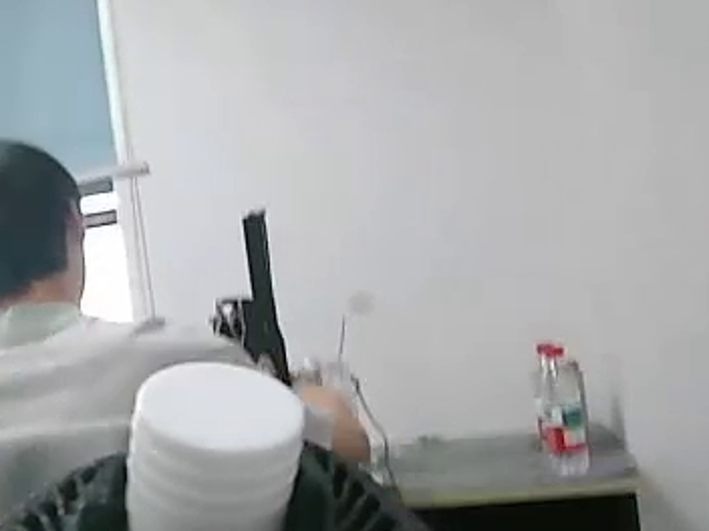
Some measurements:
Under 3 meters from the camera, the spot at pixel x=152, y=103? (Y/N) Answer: Y
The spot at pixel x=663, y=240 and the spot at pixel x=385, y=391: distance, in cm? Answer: 55.2 centimeters
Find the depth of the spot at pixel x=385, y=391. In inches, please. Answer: 68.4 inches
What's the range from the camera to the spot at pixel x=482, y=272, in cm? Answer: 171.6 centimeters
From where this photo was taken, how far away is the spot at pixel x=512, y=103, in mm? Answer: 1712 millimeters
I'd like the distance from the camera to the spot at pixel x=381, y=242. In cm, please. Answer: 175.4 centimeters
